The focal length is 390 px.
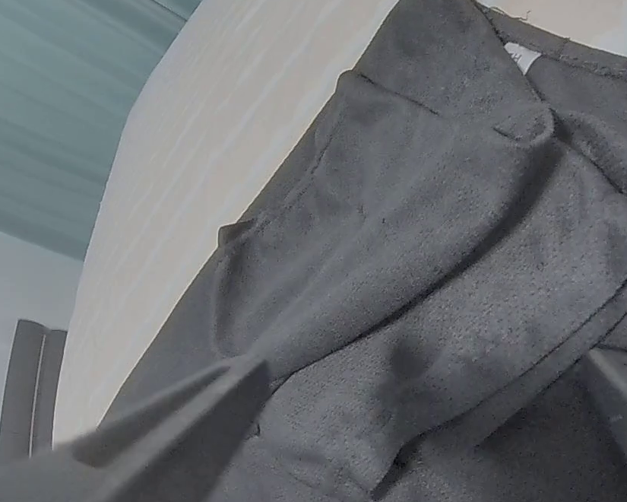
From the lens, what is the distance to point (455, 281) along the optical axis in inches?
4.25

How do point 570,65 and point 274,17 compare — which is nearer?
point 570,65

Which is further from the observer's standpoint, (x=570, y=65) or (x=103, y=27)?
(x=103, y=27)

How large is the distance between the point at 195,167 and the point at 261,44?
14.1 cm

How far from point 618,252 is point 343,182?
4.65 inches

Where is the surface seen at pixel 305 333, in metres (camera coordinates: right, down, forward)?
(-0.003, 0.029, 0.142)

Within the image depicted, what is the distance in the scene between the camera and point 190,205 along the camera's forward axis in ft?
1.212

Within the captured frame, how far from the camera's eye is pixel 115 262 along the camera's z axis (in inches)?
23.14

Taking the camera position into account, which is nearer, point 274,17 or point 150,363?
point 150,363

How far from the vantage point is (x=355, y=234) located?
150 millimetres

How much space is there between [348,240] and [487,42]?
3.70 inches

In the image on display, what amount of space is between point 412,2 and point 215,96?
33.0 cm

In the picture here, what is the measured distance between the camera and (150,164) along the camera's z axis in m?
0.611

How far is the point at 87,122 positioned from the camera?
5.779ft

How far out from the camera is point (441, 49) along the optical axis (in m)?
0.143

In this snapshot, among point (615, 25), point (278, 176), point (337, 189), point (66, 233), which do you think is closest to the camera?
point (615, 25)

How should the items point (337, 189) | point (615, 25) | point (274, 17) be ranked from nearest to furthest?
1. point (615, 25)
2. point (337, 189)
3. point (274, 17)

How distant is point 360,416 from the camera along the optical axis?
0.118 m

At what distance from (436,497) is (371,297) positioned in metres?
0.061

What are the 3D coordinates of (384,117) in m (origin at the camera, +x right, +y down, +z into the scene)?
(0.029, -0.056, 0.159)

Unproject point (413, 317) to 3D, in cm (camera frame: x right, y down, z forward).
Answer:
(2.9, 2.0, 11.6)

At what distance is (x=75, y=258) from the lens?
241.2cm

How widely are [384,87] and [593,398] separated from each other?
0.494 feet
